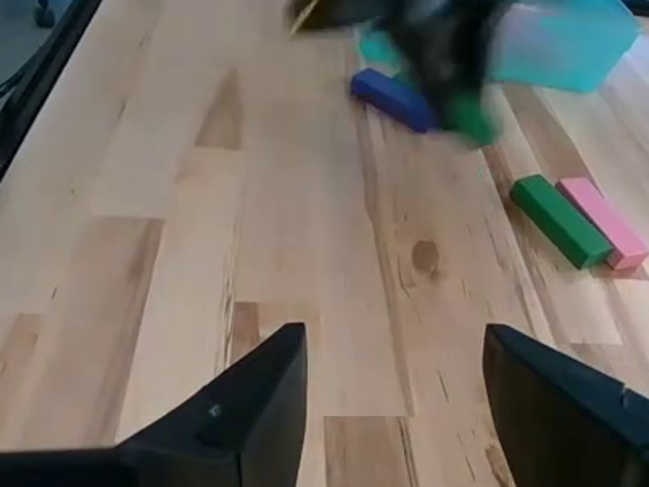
For this image, is point (x=564, y=471) less than 4.3 inches away from the camera? Answer in JSON. Answer: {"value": true}
Which one is more distant from the lens: point (x=559, y=345) or point (x=58, y=110)? Answer in JSON. Answer: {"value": "point (x=58, y=110)"}
Depth reading at point (x=372, y=194) in inches? Answer in JSON. Answer: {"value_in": 13.8}
